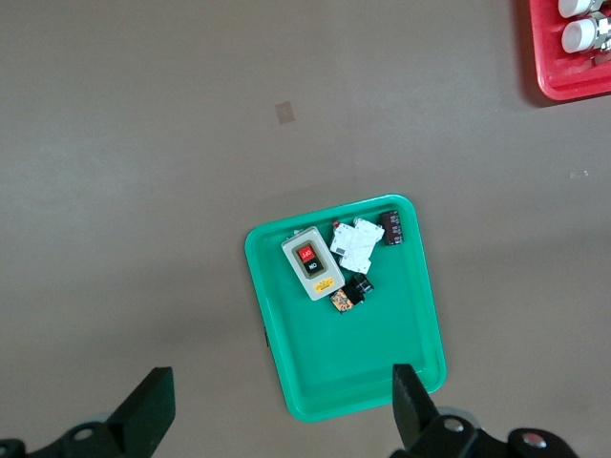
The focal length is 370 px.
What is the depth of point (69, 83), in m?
0.529
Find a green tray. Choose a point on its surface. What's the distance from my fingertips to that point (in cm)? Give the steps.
Where the fingertips would meet: pixel (285, 372), depth ≈ 16.4 cm
Green tray: pixel (315, 381), depth ≈ 61.2 cm
Forward = object depth - fingertip depth = 61.2 - 16.4 = 44.8 cm
Right of the fingertips ≈ 2.2 cm
Down from the fingertips ≈ 18.4 cm
Straight-line distance = √(forward² + right² + down²) = √(44.8² + 2.2² + 18.4²) = 48.5 cm
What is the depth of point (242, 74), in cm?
53.5
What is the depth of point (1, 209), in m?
0.553
